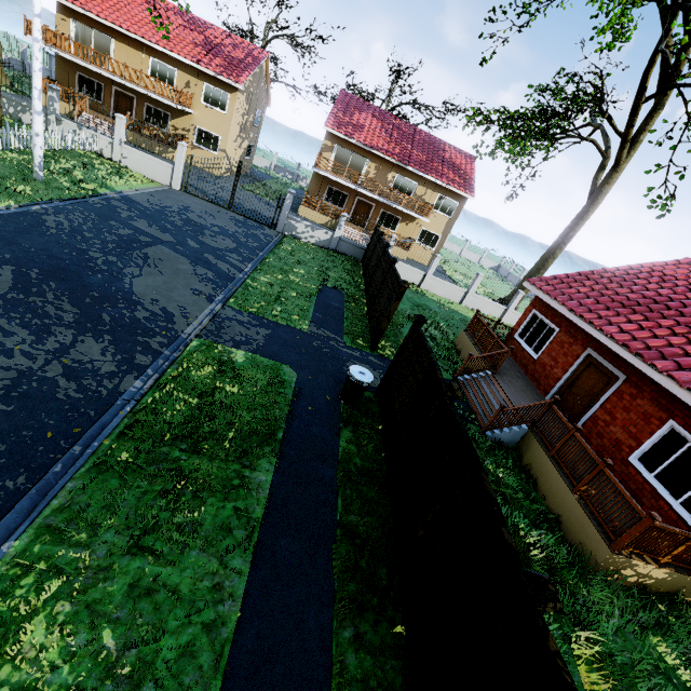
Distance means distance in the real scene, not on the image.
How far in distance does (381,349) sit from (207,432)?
7143 mm

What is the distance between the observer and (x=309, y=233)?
844 inches

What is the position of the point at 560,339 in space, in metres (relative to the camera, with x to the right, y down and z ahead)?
(7.77, -0.21, 12.47)

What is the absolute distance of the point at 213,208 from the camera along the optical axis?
19.7 metres

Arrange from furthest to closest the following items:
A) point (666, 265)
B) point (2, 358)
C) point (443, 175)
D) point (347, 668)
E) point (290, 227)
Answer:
point (443, 175) > point (290, 227) > point (666, 265) > point (2, 358) > point (347, 668)

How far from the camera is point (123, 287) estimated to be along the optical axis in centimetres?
949

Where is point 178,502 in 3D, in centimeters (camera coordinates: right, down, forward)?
(-250, 235, 517)

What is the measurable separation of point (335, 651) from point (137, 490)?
349 centimetres

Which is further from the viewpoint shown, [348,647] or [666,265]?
[666,265]

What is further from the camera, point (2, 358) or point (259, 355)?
point (259, 355)

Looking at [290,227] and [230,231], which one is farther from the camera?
[290,227]

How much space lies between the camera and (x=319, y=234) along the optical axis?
21.5 meters

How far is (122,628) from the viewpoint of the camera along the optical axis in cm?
380

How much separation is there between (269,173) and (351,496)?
46.0m

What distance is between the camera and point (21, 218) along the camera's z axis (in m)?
10.5

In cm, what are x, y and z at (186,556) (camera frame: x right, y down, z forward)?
(-212, 281, 461)

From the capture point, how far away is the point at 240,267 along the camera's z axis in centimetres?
1407

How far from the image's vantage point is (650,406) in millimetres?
8828

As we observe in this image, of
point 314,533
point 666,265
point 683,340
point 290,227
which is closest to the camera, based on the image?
point 314,533

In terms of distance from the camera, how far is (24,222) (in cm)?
1030

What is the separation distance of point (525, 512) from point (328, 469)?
15.6 ft

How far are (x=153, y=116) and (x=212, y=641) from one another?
1353 inches

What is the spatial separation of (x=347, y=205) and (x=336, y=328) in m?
21.1
